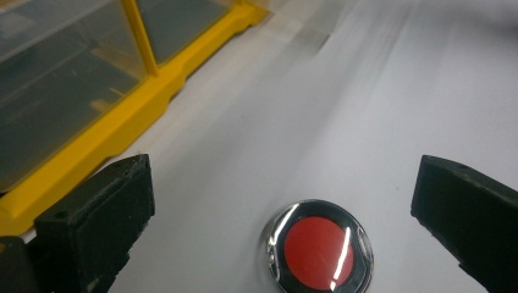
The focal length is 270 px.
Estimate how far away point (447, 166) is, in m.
0.078
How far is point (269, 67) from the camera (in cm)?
25.2
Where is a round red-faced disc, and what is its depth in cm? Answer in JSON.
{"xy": [319, 253], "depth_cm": 15.4}
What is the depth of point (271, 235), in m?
0.159
